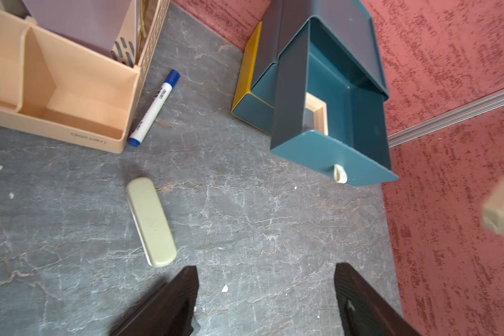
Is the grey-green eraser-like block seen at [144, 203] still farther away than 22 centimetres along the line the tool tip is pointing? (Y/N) N
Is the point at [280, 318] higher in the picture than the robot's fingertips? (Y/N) N.
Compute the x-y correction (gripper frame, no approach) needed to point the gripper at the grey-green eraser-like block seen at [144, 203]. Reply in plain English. Go 14.7 centimetres left and 5.2 centimetres down.
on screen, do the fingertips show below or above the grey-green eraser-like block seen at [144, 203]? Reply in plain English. In the image, the fingertips are below the grey-green eraser-like block seen at [144, 203].
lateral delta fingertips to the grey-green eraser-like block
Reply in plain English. Around 14.7 centimetres left.
